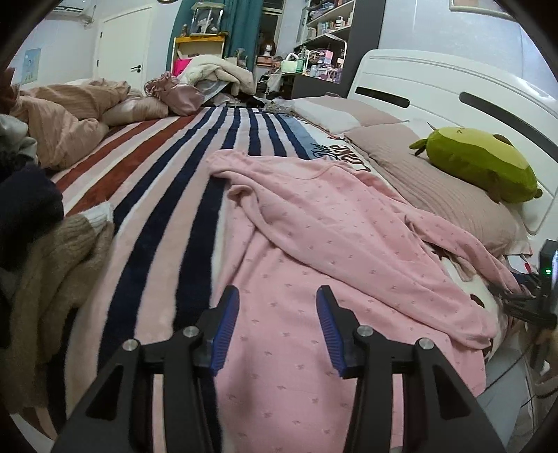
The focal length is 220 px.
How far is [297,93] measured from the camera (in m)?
1.234

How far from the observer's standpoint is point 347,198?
14.64 inches

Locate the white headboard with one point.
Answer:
(453, 87)

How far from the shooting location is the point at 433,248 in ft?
0.978

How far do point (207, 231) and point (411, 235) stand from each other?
0.280m

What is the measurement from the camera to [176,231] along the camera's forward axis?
24.4 cm

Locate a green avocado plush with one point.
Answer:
[481,164]

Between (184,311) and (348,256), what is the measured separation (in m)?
0.179

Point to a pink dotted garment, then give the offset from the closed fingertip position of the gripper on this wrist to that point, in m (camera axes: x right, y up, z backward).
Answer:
(314, 244), offset (0.043, 0.025, -0.109)

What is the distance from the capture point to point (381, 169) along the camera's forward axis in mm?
522

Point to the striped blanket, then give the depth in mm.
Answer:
(167, 195), 305 mm

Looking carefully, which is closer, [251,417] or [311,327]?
[251,417]

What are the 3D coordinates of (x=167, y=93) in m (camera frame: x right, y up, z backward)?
(-0.478, 0.622, -0.692)

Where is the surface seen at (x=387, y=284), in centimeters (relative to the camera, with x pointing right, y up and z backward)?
(12.2, -5.3, -20.9)

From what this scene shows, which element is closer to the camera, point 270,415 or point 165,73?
point 270,415

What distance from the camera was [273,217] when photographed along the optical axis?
25.7cm

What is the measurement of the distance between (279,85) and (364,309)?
181.2 cm

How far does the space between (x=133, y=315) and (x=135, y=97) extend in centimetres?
103.1

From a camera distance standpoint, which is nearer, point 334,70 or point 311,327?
point 311,327

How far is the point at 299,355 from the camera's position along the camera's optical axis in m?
0.152

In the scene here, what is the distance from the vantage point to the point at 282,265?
224mm
